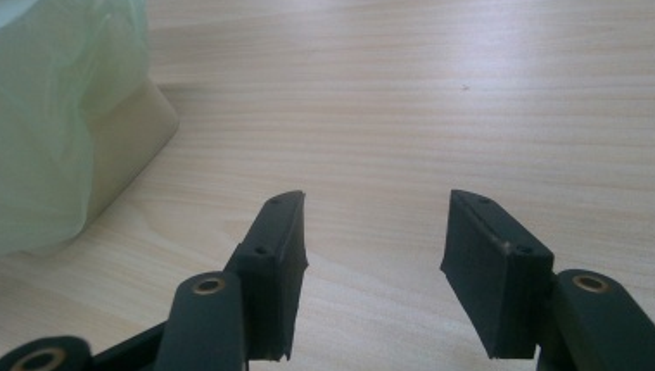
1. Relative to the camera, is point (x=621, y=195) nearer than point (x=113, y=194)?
yes
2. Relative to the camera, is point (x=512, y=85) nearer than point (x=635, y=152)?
no
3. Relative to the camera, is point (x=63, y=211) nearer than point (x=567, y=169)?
no
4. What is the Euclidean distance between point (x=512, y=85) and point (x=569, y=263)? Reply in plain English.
I get 4.4 inches.
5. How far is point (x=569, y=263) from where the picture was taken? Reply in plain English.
That's 5.8 inches.
